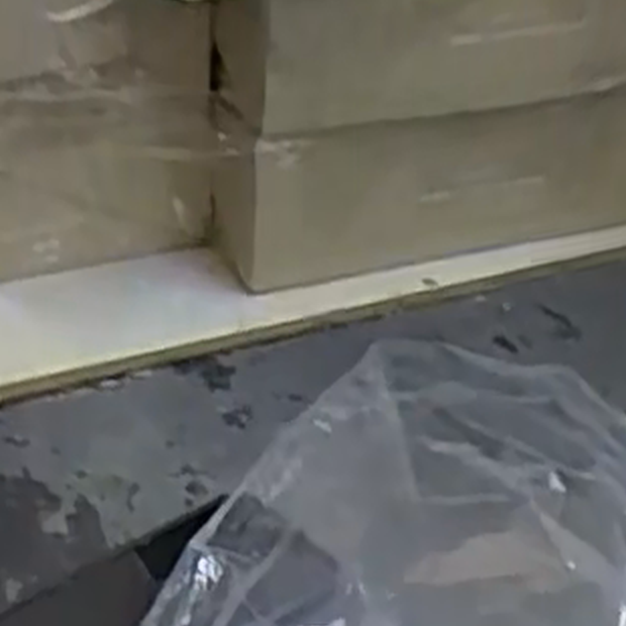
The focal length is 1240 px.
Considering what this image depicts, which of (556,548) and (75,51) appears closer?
(556,548)

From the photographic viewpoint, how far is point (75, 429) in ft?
2.168

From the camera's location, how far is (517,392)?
316mm

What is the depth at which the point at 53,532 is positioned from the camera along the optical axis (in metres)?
0.593

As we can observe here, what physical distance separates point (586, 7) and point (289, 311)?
9.16 inches

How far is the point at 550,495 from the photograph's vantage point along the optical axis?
32.9 cm

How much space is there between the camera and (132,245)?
77.0cm

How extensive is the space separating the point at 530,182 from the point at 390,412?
0.468 m

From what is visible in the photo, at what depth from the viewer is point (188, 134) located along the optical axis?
708 millimetres

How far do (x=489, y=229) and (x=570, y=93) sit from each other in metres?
0.098

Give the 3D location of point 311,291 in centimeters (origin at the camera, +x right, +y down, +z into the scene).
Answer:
(-0.1, -1.2, 74.3)

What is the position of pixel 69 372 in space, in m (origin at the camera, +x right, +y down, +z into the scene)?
(-0.134, 0.032, 0.679)

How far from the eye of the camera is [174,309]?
28.95 inches

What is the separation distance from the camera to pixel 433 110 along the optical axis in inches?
28.72

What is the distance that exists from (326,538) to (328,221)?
425 millimetres

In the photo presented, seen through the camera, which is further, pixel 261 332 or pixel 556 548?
pixel 261 332

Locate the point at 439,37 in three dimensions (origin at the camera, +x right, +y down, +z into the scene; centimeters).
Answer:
(6.7, -14.6, 69.5)

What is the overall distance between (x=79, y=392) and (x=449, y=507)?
0.375 meters

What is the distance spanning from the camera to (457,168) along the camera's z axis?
753mm

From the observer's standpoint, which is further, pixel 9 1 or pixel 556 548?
pixel 9 1

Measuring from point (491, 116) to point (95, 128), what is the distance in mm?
226
